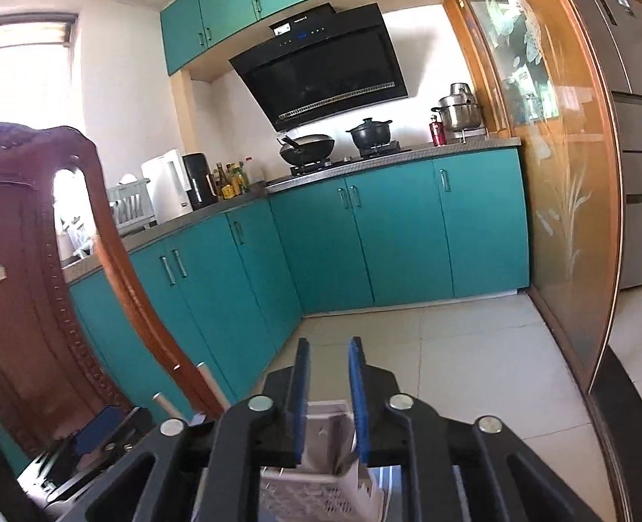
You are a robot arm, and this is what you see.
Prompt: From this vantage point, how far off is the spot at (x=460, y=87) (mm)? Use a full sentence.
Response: In this image, the depth of the spot at (x=460, y=87) is roughly 1330 millimetres.

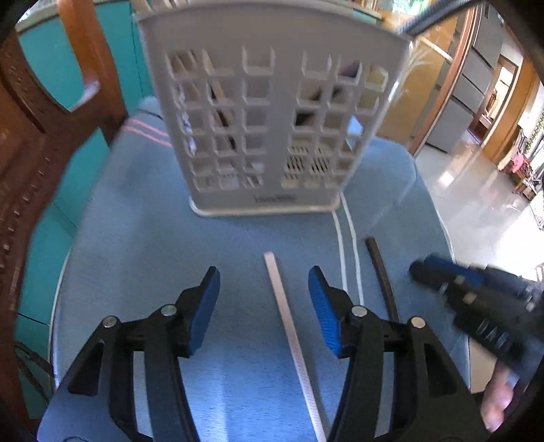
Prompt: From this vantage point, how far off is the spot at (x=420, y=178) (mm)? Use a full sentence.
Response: In this image, the depth of the spot at (x=420, y=178) is roughly 208 millimetres.

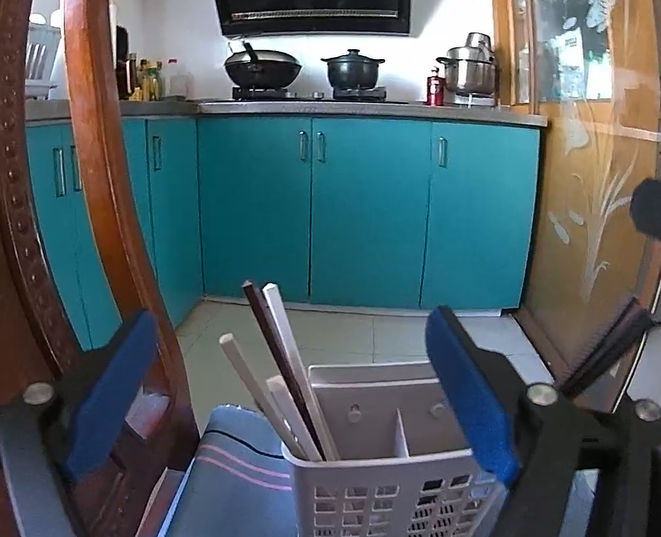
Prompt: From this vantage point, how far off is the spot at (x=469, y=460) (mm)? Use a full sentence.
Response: In this image, the depth of the spot at (x=469, y=460) is roughly 209 millimetres.

